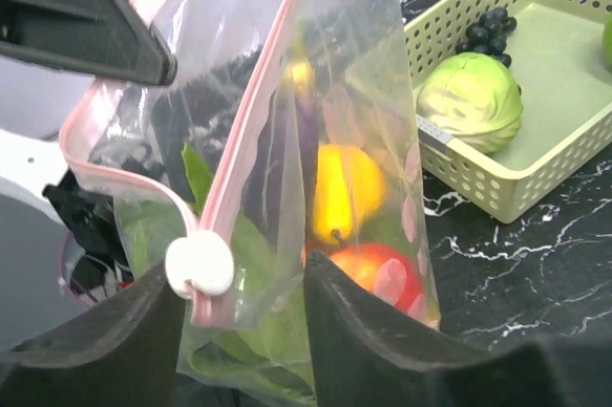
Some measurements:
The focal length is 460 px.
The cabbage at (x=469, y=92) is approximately 90 millimetres in width.
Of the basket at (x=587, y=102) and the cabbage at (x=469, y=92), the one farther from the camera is the basket.
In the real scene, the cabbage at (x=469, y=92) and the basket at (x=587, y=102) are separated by 160 millimetres, point to point.
